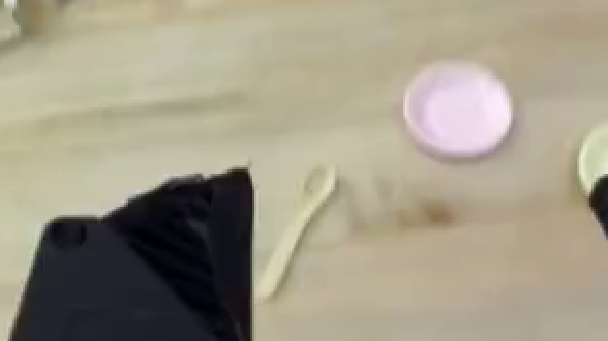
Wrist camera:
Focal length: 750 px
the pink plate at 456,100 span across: 7.9 centimetres.
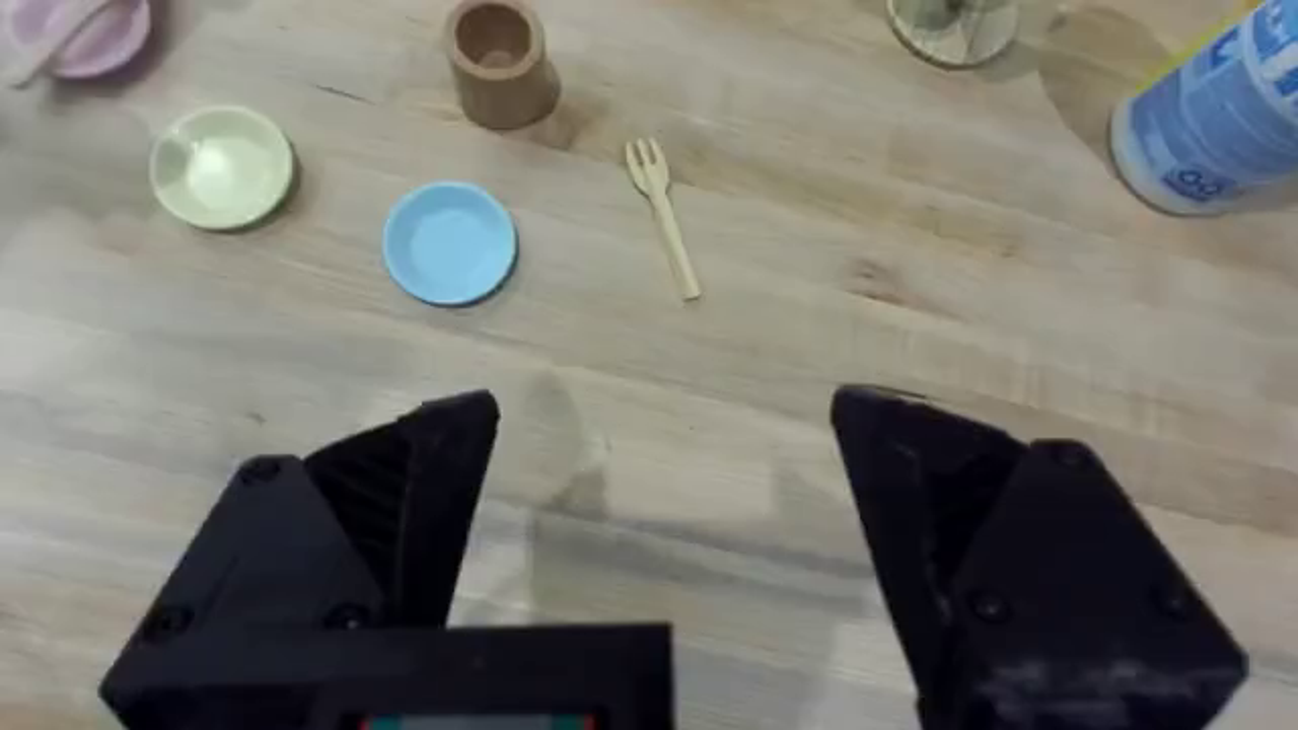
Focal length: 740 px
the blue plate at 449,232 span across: 7.8 centimetres.
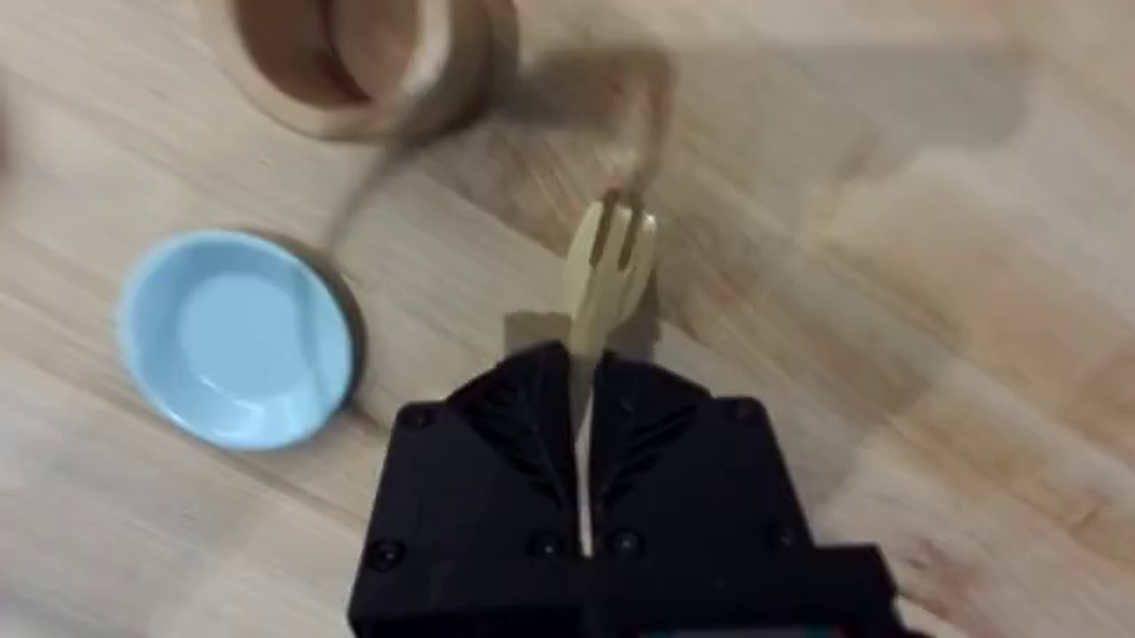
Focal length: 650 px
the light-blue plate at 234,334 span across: 8.0 centimetres.
